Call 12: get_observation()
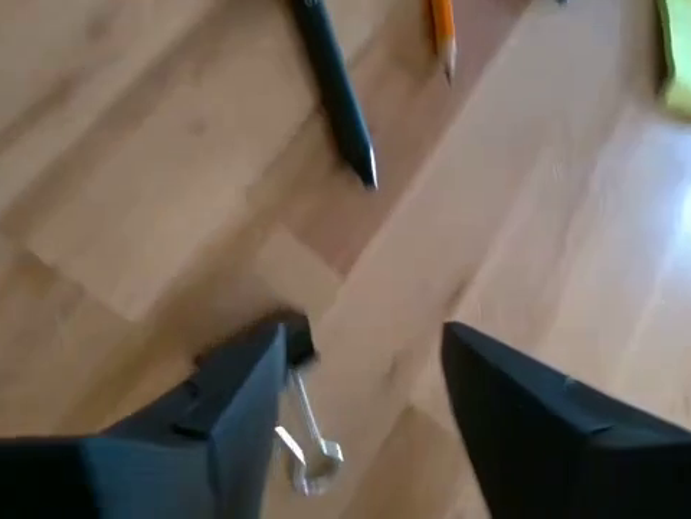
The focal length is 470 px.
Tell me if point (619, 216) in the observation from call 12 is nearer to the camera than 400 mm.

Yes

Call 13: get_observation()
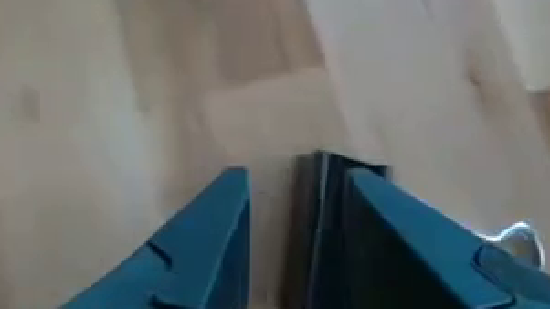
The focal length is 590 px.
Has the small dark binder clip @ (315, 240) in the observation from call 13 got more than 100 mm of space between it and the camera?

Yes

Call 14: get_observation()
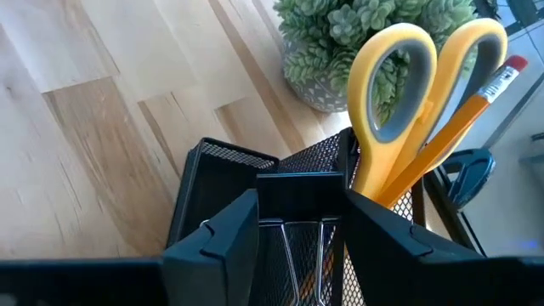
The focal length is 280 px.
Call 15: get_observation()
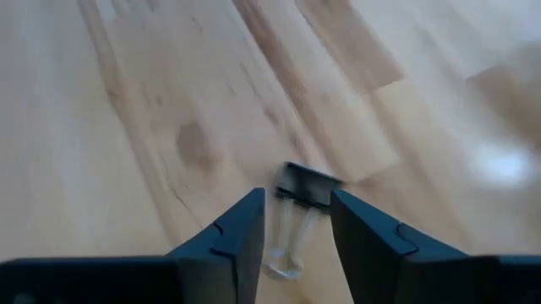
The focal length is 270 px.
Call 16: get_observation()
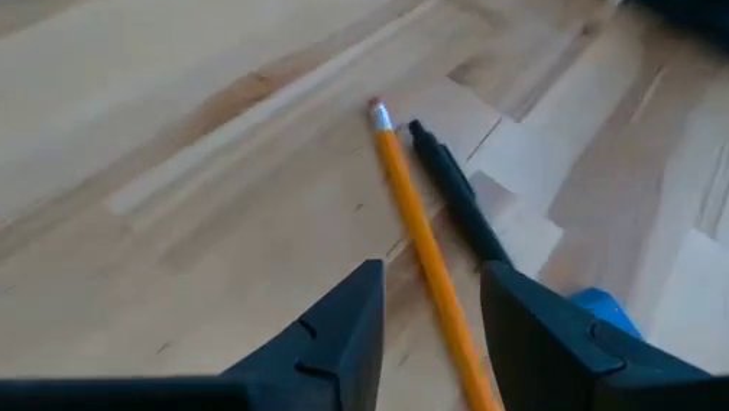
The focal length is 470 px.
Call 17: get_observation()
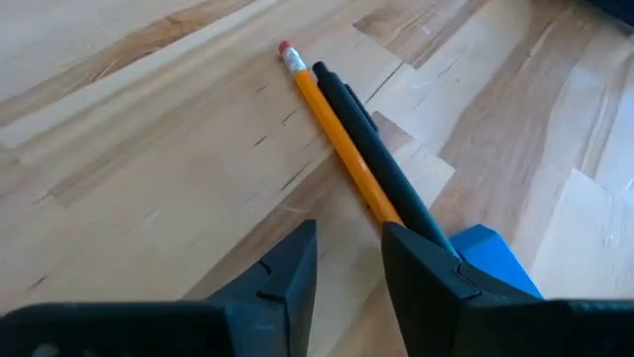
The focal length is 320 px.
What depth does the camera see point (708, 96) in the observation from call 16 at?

Maybe 258 mm.

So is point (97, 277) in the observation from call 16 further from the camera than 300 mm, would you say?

No

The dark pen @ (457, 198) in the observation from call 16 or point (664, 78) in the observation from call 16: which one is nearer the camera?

The dark pen @ (457, 198) in the observation from call 16, by the look of it.

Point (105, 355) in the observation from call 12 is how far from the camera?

Approximately 123 mm.

